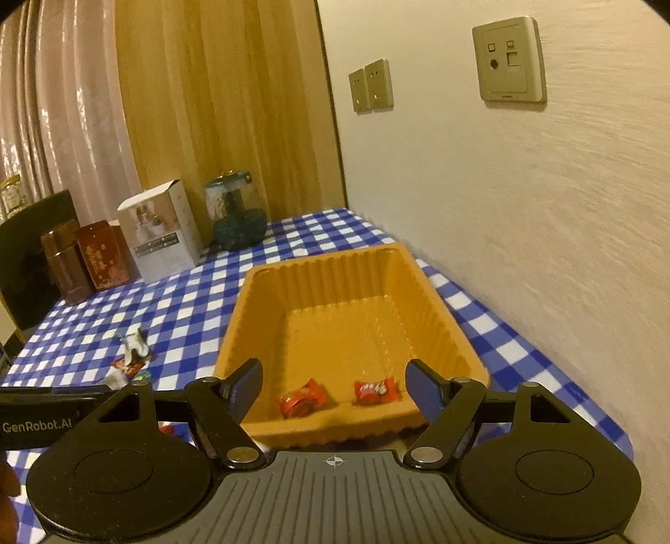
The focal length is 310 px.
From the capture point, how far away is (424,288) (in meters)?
0.311

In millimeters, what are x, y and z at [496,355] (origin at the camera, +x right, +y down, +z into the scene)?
(170, 70, 292)

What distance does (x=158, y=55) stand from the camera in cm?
49.1

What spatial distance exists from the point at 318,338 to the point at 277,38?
693mm

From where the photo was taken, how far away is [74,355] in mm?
400

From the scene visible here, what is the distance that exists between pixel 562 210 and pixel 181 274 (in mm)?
656

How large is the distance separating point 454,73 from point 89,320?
0.751m

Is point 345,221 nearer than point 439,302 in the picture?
No

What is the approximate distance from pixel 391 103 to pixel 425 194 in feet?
0.533

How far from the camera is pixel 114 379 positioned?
12.73 inches

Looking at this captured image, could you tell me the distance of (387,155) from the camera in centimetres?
51.6

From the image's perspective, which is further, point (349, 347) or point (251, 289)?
point (251, 289)

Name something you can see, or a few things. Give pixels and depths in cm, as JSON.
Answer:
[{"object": "orange plastic tray", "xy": [352, 268], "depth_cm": 41.4}]

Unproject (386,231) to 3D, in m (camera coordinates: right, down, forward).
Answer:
(0.107, -0.116, 0.622)

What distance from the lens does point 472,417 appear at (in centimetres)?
7.0

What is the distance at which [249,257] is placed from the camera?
0.624 m

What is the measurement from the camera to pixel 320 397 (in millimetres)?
277

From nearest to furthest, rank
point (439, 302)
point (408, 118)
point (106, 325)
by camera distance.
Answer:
1. point (439, 302)
2. point (408, 118)
3. point (106, 325)
